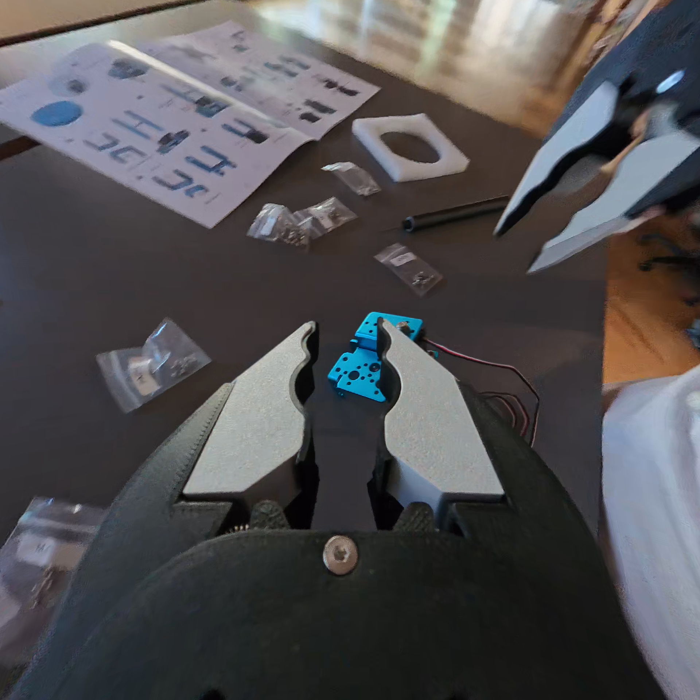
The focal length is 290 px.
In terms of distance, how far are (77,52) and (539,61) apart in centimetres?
572.5

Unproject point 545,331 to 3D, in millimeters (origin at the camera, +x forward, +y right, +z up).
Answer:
(291, 194, 18)

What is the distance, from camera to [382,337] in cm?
12.5

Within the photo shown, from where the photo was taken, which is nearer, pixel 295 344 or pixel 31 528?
pixel 295 344

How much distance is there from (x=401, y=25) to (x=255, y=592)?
222.17 inches

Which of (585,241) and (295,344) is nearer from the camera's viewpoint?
(295,344)

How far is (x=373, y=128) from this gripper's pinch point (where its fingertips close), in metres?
0.374

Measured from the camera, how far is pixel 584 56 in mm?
4133

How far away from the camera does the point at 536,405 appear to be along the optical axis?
249mm

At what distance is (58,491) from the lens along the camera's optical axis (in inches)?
6.49

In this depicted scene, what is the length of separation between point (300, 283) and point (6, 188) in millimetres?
265

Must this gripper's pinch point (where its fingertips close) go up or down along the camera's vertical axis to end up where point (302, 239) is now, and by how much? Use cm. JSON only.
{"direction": "up", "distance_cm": 9.3}

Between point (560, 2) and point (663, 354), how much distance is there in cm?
652.9

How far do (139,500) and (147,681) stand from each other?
32mm

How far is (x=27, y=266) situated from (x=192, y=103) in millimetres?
261

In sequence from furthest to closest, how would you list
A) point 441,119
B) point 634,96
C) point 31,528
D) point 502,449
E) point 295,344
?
point 441,119 > point 634,96 > point 31,528 > point 295,344 > point 502,449

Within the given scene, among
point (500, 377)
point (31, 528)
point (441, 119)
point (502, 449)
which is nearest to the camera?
point (502, 449)

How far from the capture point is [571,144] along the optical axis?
20.0 cm

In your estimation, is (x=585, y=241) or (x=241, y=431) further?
(x=585, y=241)

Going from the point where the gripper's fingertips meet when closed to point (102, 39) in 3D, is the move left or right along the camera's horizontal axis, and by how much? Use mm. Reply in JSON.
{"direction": "left", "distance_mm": 335}

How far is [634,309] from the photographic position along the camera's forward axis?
1.832m

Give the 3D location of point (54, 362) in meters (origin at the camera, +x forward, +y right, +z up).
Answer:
(0.196, -0.197, -0.009)

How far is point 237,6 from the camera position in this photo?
538mm

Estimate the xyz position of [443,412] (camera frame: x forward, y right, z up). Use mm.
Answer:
(83, 26, -18)

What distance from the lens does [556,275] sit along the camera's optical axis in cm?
33.5

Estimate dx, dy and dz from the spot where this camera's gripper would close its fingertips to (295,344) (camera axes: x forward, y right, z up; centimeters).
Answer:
(-3.9, -2.0, -1.2)

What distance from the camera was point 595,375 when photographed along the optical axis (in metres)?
0.275
